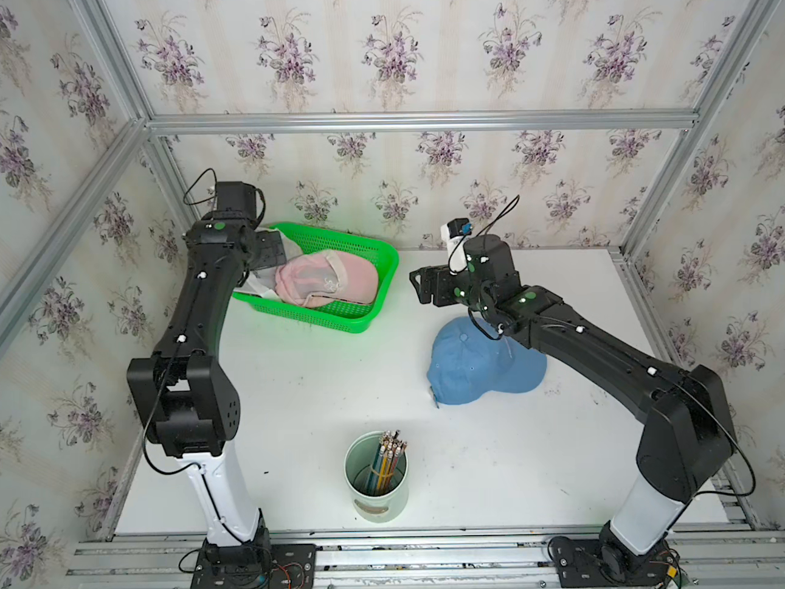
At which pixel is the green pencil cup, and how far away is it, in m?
(388, 507), 0.787 m
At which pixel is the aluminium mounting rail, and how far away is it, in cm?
(427, 565), 75.8 cm
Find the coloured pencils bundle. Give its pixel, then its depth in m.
(392, 446), 0.699 m
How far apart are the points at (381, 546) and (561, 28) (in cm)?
101.7
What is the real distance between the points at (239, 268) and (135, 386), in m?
0.206
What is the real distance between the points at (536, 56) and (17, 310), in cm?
98.9
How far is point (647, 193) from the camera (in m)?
1.138
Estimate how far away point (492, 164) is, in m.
1.090
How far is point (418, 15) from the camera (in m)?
0.839
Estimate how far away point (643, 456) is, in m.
0.494
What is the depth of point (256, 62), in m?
0.896
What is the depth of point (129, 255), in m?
0.936
